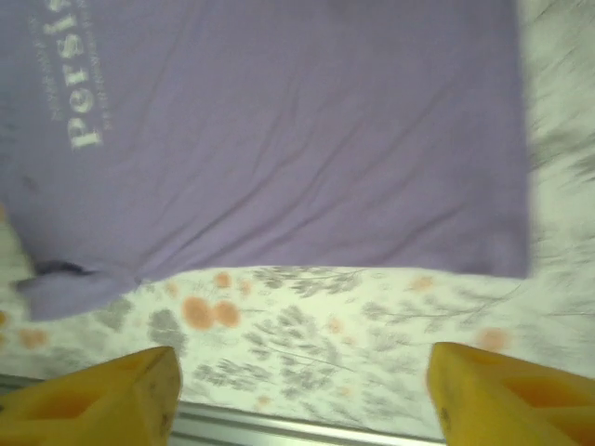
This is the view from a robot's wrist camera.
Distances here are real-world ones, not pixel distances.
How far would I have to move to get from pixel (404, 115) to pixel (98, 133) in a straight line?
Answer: 33.9 centimetres
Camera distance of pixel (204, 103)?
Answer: 34.6 centimetres
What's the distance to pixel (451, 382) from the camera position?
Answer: 8.2 centimetres
